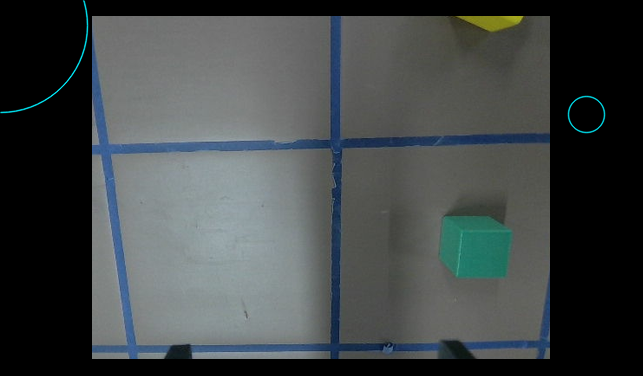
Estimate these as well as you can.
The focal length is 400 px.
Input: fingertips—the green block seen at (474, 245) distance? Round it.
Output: 11in.
